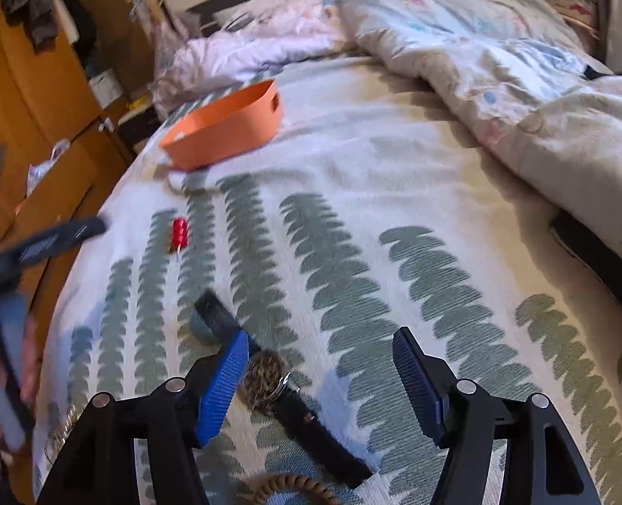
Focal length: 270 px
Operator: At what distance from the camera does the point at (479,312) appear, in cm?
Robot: Around 15.6 cm.
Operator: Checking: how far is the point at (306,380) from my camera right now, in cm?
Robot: Around 15.3 cm.
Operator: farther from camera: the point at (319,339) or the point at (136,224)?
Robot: The point at (136,224).
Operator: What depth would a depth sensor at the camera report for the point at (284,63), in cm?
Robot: Around 68.1 cm.
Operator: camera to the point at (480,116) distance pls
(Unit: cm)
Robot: Around 25.2 cm.
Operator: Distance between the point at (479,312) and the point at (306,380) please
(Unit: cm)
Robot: Around 12.1 cm.
